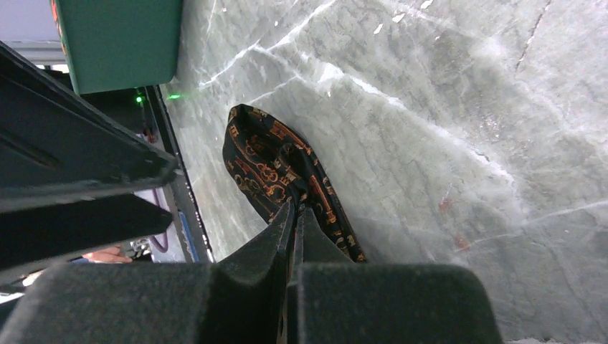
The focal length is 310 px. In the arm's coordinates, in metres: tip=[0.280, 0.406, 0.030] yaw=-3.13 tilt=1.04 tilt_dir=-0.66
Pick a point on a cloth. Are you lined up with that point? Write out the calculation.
Cloth: pixel (273, 165)
Going straight down, the gripper lands at: (323, 201)
Gap right in the picture ≈ -0.017 m
Gap up in the picture ≈ 0.018 m
Picture right, in the arm's axes = (cos(yaw), sin(yaw)) = (cos(-3.13), sin(-3.13)) = (-1.000, -0.012)
Picture up, in the arm's axes = (-sin(yaw), cos(yaw)) = (0.012, -1.000)
Move = gap right × picture right + gap up × picture up = -0.017 × (-1.000, -0.012) + 0.018 × (0.012, -1.000) = (0.017, -0.018) m
New position = tip + move = (0.280, 0.406) + (0.017, -0.018) = (0.297, 0.388) m
Length of the move = √(0.017² + (-0.018)²) = 0.025 m
Lined up (within 0.02 m)? 0.025 ≥ 0.02, so no
